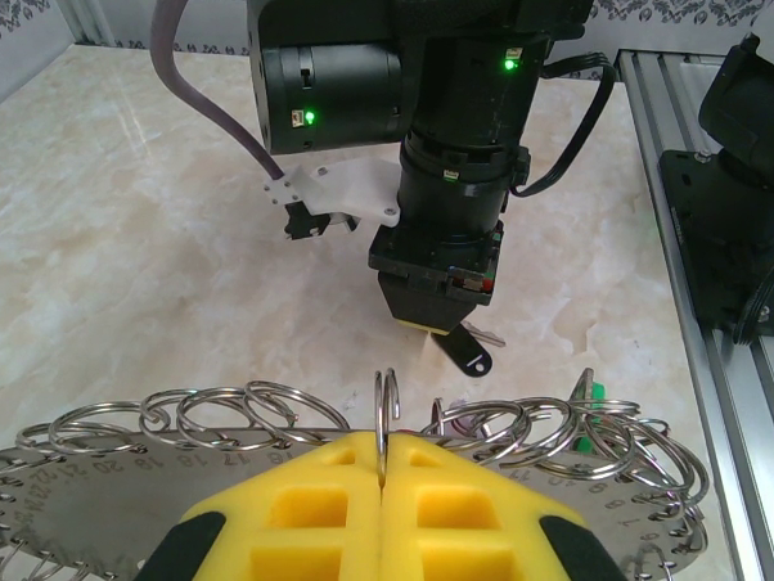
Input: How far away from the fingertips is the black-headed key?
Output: 25 centimeters
